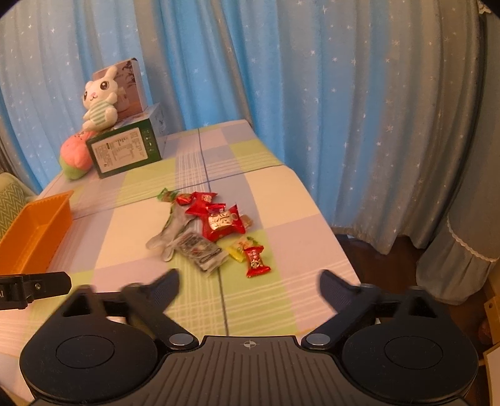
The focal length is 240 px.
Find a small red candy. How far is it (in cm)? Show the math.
Pixel: (256, 265)
Endpoints: (252, 246), (259, 274)
Size in the image = √((259 − 252)² + (274 − 246)²) = 29 px
Actual size ≈ 3.8 cm
Depth = focal length × actual size ÷ size in the image = 240 × 3.8 ÷ 29 = 31.4 cm
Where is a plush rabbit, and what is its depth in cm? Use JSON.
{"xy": [99, 96], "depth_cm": 49.2}
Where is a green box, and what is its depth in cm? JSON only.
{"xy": [132, 144], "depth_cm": 56.3}
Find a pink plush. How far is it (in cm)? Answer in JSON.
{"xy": [75, 155], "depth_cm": 56.1}
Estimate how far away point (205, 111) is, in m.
0.882
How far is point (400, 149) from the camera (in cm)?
83.9
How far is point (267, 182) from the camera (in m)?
0.463
